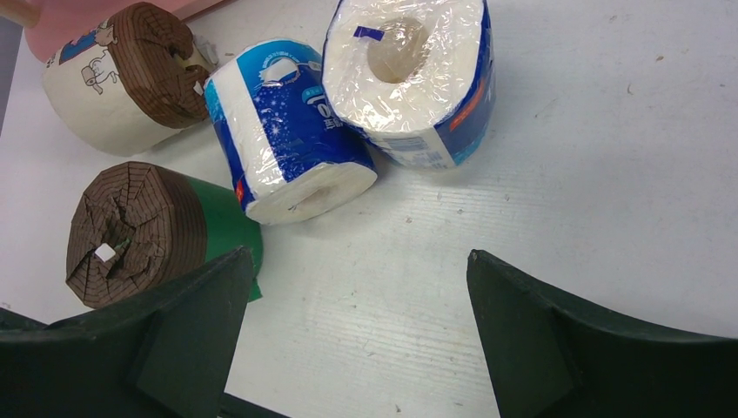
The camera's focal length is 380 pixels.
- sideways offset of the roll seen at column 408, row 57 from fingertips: right 2.8 cm
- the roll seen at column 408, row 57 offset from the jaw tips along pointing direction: 12.7 cm
